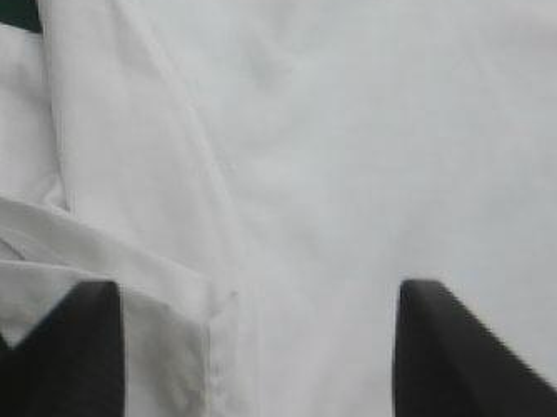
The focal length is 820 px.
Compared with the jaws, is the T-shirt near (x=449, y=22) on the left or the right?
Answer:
right
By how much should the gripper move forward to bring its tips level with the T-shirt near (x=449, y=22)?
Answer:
21.1 centimeters
